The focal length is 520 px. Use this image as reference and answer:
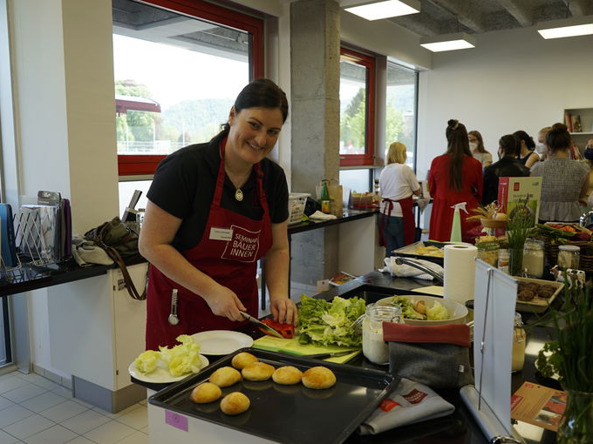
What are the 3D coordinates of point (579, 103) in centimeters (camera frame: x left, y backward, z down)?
(-401, -742, -169)

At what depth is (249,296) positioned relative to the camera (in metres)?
2.04

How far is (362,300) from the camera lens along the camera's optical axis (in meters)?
1.59

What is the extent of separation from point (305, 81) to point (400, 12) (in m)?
1.10

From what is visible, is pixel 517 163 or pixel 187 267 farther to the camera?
pixel 517 163

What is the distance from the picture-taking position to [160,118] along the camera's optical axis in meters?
4.22

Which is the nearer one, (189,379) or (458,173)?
(189,379)

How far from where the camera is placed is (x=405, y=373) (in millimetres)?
1178

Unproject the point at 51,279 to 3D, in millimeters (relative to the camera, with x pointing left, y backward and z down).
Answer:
(1189, -2484, 278)

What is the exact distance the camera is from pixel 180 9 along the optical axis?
4226mm

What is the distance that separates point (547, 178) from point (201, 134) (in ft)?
10.0

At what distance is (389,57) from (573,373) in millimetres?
6933

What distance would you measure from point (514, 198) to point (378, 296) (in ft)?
3.40

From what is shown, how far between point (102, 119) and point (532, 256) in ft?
8.04

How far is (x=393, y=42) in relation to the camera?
23.7 feet

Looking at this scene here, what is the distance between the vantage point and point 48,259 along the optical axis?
2720mm

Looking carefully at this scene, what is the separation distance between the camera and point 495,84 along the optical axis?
8.04 metres

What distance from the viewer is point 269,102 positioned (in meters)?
1.69

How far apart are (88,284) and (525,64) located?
7.21m

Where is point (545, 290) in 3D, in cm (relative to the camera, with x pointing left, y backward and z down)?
(-90, -189, 25)

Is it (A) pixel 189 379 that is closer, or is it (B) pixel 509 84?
(A) pixel 189 379

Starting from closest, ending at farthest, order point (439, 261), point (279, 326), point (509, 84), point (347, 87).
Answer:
point (279, 326), point (439, 261), point (347, 87), point (509, 84)

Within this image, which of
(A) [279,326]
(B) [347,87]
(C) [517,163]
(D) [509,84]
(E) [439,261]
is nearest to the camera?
(A) [279,326]
